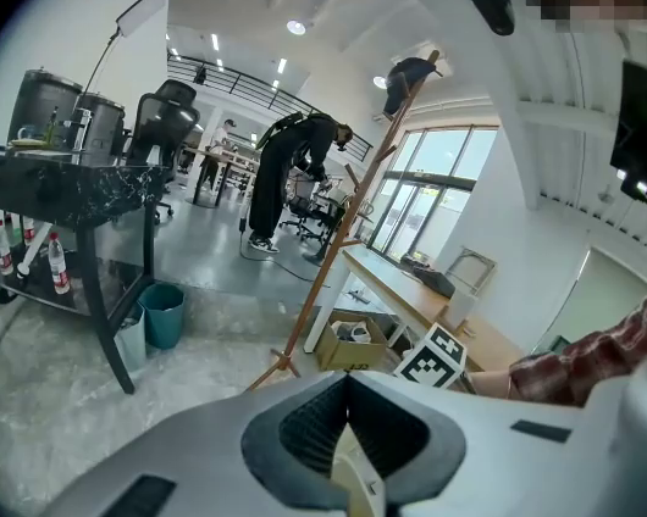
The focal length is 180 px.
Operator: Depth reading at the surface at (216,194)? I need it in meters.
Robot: approximately 3.84m
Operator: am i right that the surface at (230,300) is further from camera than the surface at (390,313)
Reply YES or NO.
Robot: NO
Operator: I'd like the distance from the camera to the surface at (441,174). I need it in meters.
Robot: approximately 3.93m
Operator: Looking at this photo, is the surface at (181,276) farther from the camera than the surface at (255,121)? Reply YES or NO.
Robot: NO
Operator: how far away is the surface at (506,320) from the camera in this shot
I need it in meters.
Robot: approximately 1.96m
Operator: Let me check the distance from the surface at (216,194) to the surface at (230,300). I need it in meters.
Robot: approximately 3.79m
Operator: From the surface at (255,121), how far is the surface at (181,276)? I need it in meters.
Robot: approximately 6.15m
